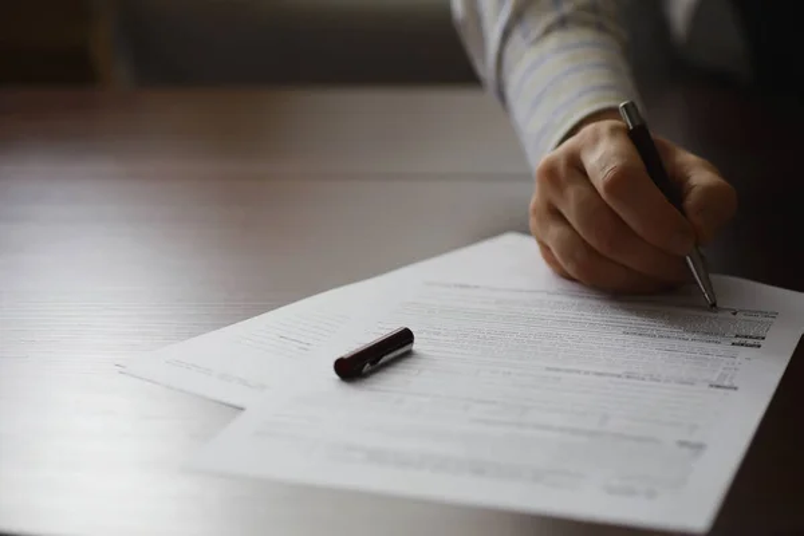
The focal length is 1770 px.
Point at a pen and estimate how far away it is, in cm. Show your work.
Pixel: (665, 186)
Edge pixels: (627, 101), (716, 307)
Apparent size = sqrt((716 - 627)^2 + (307 - 101)^2) = 224 px
True size ≈ 11.5 cm
Distance = focal length * true size / apparent size = 1770 * 11.5 / 224 = 90.9 cm
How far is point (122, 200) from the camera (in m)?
1.099
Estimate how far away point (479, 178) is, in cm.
114.6
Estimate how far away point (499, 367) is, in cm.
79.2
